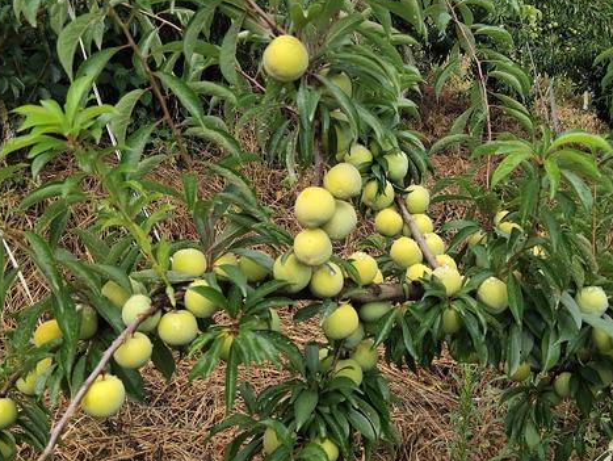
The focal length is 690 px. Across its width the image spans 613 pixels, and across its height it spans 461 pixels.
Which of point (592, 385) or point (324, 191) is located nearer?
point (324, 191)

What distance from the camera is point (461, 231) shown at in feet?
4.14

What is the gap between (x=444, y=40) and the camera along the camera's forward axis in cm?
469

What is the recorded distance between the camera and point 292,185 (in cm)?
115

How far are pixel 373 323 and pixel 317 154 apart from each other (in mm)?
304

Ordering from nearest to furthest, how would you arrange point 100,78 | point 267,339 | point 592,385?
point 267,339 < point 592,385 < point 100,78

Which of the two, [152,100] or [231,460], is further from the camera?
[152,100]

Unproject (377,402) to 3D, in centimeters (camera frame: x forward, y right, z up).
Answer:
(118, 12, -29)

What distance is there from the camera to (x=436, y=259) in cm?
121

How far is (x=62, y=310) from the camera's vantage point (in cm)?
88

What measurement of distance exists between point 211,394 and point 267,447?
5.86 ft

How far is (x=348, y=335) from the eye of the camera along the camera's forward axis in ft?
3.75

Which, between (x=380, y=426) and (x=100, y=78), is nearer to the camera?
(x=380, y=426)

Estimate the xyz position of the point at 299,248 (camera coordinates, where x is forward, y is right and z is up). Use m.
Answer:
(1.02, -0.01, -0.03)

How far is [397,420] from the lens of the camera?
8.93 feet

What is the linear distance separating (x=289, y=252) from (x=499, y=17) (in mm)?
3647

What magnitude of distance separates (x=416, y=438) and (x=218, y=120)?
1920 mm

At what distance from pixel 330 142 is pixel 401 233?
300 millimetres

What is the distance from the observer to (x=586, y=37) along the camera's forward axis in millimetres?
4800

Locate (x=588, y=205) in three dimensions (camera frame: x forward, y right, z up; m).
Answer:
(0.89, 0.37, 0.03)

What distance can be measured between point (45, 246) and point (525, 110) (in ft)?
2.82

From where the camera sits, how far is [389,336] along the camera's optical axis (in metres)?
1.19

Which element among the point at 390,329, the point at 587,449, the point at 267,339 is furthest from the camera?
the point at 587,449
